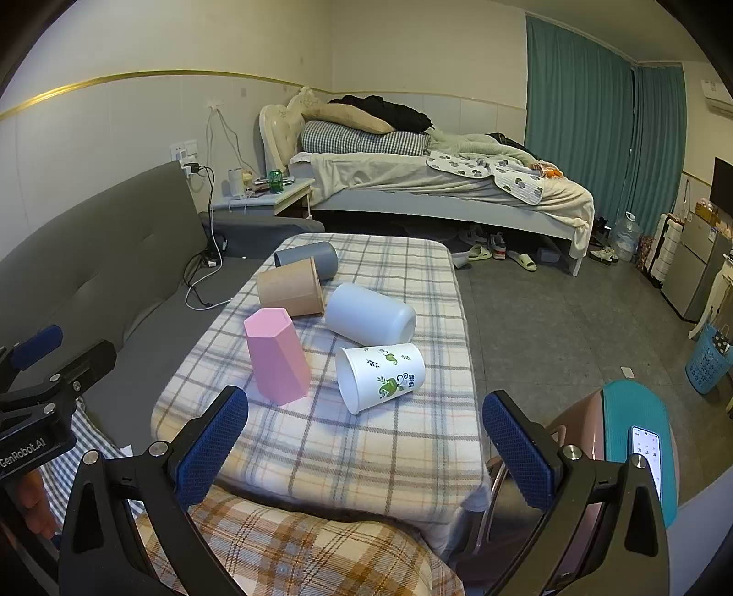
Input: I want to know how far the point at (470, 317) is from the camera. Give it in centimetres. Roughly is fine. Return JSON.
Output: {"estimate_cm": 124}
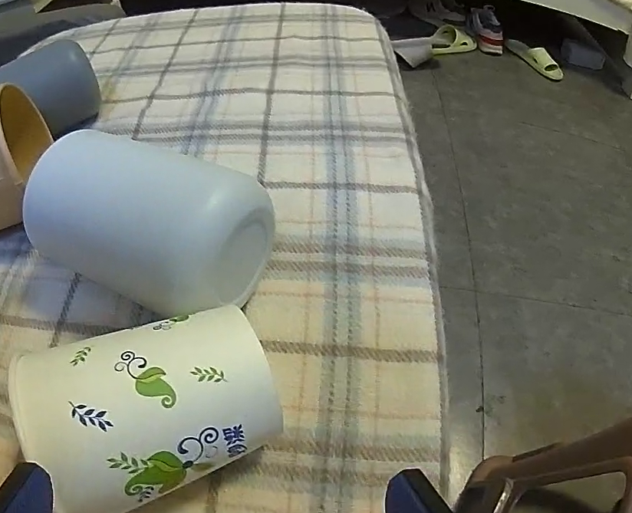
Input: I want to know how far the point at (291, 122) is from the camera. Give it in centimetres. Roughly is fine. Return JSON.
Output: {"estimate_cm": 32}
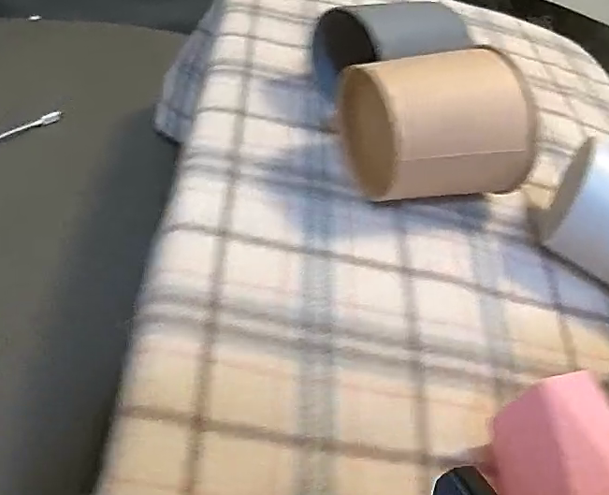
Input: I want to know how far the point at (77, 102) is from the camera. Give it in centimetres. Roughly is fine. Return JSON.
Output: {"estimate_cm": 66}
